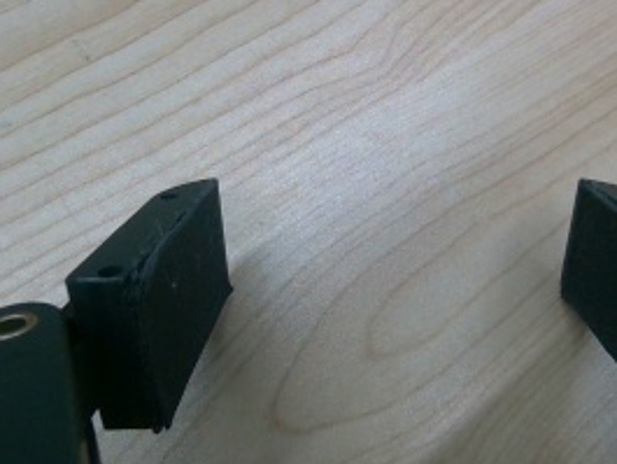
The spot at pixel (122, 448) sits 0.095m from the camera.
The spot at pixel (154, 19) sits 0.139m from the camera.
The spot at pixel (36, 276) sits 0.110m from the camera.
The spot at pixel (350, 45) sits 0.131m from the camera.
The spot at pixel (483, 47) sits 0.128m from the camera.
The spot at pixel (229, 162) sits 0.118m from the camera.
